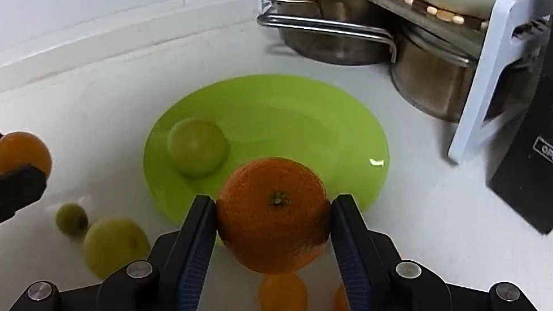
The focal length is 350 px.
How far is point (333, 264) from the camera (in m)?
0.234
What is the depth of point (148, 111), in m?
0.385
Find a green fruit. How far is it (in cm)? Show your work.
Position in the image: (197, 146)
Endpoints: (175, 122), (216, 170)
Apparent span = √((216 - 175)² + (170 - 122)²) = 63 px
Real span ≈ 5.3 cm
Distance = focal length × real span / apparent span = 350 × 5.3 / 63 = 29.4 cm
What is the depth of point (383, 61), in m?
0.466
